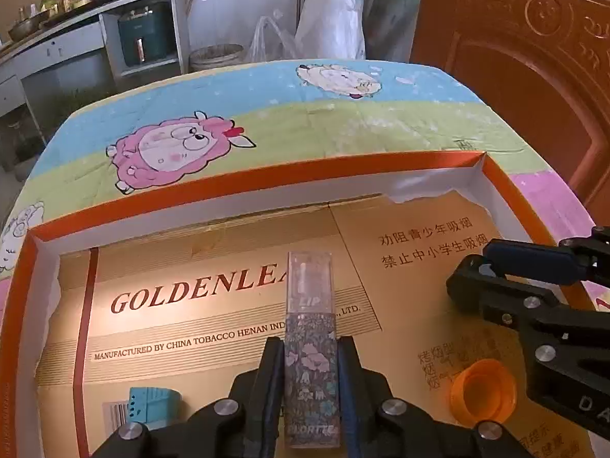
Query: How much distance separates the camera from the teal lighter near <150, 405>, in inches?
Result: That's 4.0 inches.
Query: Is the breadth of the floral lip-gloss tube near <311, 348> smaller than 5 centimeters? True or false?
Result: True.
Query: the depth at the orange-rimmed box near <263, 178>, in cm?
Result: Around 16.1 centimeters.
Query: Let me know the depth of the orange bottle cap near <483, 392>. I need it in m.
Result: Looks like 0.115 meters.
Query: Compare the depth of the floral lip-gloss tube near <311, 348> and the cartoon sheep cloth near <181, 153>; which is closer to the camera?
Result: I'd say the floral lip-gloss tube.
